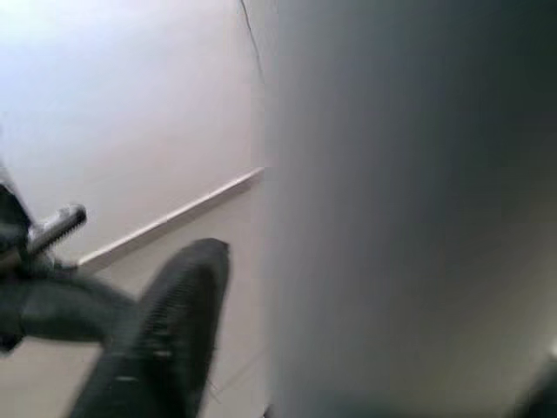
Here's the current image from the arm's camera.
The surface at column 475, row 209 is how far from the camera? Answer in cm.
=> approximately 8.3 centimeters
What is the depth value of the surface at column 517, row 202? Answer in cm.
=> approximately 8.2 centimeters
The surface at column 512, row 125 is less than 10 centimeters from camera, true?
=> yes
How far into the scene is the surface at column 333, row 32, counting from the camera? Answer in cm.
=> approximately 11.7 centimeters
